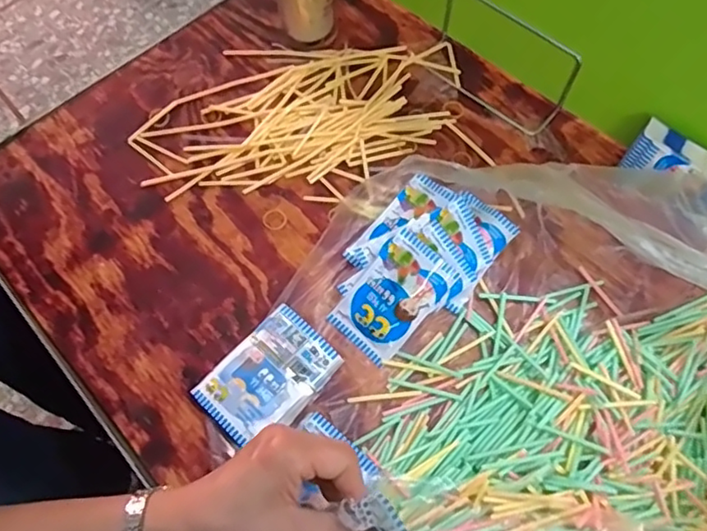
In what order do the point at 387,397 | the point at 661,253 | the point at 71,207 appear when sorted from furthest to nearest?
the point at 71,207 → the point at 387,397 → the point at 661,253

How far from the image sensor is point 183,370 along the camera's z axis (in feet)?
1.67

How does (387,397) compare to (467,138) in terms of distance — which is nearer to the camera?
(387,397)

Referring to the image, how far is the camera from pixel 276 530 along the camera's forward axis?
339 millimetres

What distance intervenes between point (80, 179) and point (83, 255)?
7.8 cm

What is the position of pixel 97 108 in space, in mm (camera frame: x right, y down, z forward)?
(-262, -160, 609)

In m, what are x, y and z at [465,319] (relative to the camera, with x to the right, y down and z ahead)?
(0.096, 0.046, 0.511)

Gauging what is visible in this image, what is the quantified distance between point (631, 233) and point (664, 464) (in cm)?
17.6

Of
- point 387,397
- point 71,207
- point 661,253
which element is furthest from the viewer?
point 71,207

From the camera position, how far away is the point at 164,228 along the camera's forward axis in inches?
21.91

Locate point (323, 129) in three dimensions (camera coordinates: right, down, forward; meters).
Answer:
(-0.029, -0.132, 0.582)

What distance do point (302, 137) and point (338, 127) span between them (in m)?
0.04

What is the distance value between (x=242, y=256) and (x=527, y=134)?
0.991 ft

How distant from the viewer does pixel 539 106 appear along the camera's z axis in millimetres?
607

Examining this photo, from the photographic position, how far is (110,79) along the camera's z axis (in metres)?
0.62

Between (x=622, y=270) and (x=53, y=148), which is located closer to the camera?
(x=622, y=270)

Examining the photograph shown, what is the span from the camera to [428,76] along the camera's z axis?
0.61m

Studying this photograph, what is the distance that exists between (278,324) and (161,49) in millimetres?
339

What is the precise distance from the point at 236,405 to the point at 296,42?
38.6cm

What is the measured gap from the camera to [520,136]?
0.59m

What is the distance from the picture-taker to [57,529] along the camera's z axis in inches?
13.51

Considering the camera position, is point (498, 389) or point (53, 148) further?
point (53, 148)

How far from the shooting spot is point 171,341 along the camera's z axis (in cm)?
52.1
